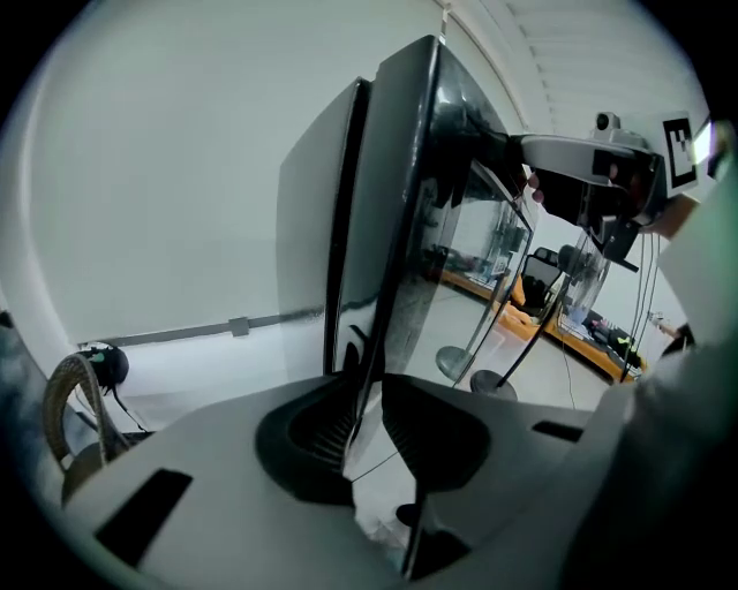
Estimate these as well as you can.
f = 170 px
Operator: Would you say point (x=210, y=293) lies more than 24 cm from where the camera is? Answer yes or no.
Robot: Yes
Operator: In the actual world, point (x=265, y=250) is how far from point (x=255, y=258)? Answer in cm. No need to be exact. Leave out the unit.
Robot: 5
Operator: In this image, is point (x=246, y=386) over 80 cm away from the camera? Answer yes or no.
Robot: No
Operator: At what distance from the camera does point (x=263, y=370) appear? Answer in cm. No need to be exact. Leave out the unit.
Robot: 56
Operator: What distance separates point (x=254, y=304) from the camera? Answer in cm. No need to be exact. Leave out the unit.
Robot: 64
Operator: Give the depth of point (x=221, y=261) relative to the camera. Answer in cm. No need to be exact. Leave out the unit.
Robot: 49
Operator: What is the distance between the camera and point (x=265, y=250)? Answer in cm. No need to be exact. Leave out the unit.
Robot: 57
